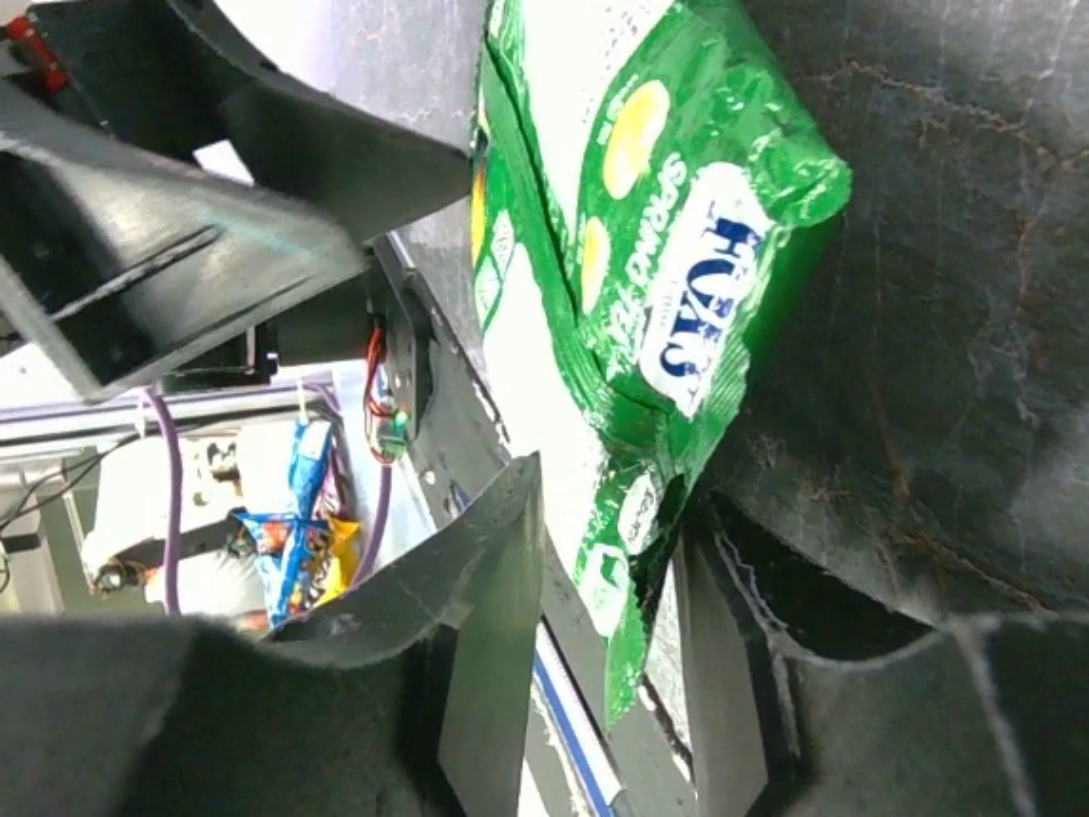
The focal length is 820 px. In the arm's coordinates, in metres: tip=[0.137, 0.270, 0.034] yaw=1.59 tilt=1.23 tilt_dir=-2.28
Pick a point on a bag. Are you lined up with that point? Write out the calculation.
Bag: pixel (650, 206)
Where the gripper would land if it went straight down: (604, 471)
Offset right in the image ≈ 0.028 m
Offset up in the image ≈ 0.046 m
Image right, in the arm's axes = (cos(yaw), sin(yaw)) = (cos(1.59), sin(1.59)) = (-0.019, 1.000)
Image up, in the arm's axes = (-sin(yaw), cos(yaw)) = (-1.000, -0.019)
Move = offset right × image right + offset up × image up = 0.028 × (-0.019, 1.000) + 0.046 × (-1.000, -0.019) = (-0.047, 0.027) m
New position = tip + move = (0.137, 0.270) + (-0.047, 0.027) = (0.090, 0.297) m
Distance to move = √((-0.047)² + 0.027²) = 0.054 m
Lined up (within 0.02 m)? 0.054 ≥ 0.02, so no
